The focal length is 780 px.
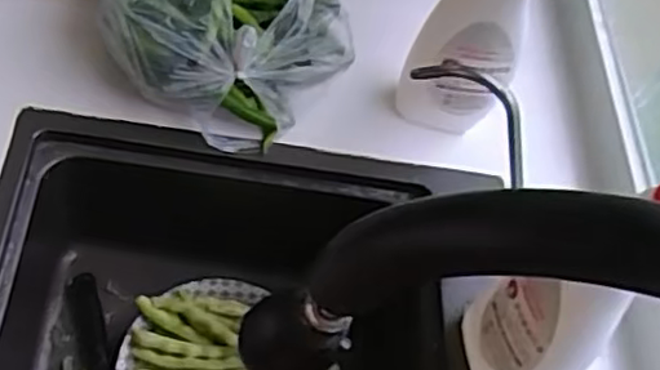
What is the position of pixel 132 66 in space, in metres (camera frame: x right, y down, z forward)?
(-0.179, -0.107, 0.682)

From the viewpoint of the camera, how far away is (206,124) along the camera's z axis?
28.40 inches

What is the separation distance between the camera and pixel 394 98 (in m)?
0.80

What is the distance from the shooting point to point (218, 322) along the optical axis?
0.78 m

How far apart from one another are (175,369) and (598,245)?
0.59 metres

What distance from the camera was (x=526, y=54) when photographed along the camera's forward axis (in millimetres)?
1131

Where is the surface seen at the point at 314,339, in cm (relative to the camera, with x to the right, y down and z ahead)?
(-0.9, 6.6, 34.5)

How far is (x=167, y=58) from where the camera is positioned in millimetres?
656

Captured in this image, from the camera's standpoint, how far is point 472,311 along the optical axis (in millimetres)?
698

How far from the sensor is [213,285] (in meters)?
0.80

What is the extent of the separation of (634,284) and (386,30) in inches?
31.37

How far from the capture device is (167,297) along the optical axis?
77.2cm

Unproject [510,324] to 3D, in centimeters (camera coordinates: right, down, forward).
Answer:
(12.7, 10.0, 61.3)

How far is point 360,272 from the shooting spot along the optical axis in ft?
0.95
